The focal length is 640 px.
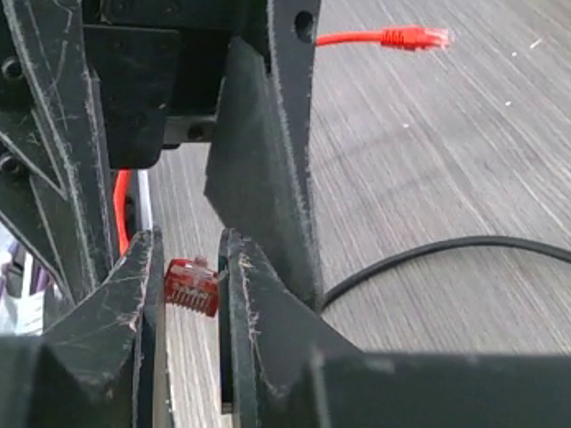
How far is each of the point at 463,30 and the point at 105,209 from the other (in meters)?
0.47

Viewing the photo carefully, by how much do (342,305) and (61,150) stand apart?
29.5cm

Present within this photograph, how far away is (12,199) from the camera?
17.5 cm

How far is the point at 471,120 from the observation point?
18.88 inches

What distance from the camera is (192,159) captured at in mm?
567

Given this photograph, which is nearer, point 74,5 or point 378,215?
point 74,5

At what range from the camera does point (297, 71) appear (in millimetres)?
174

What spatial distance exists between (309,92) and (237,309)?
92mm

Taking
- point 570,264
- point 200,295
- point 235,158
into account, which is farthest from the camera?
point 570,264

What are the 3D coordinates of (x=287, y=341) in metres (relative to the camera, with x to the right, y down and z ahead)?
(0.000, 0.017, 0.085)

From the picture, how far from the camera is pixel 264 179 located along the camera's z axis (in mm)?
174

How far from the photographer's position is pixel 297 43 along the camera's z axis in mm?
175

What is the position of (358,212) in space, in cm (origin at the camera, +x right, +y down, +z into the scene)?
(5.0, -0.2, 46.1)

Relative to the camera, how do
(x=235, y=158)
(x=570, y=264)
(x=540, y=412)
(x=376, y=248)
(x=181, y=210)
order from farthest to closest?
(x=181, y=210)
(x=376, y=248)
(x=570, y=264)
(x=235, y=158)
(x=540, y=412)

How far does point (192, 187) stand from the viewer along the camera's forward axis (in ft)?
1.78

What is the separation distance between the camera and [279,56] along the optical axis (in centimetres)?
17.2

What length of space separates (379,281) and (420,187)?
80 mm

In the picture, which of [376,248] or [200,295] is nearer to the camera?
[200,295]

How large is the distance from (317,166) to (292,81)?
1.093ft

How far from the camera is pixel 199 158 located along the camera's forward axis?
0.56 metres

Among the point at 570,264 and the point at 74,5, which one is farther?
the point at 570,264

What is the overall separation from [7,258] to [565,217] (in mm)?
450

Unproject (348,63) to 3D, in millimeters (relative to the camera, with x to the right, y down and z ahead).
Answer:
(56, -135, 578)
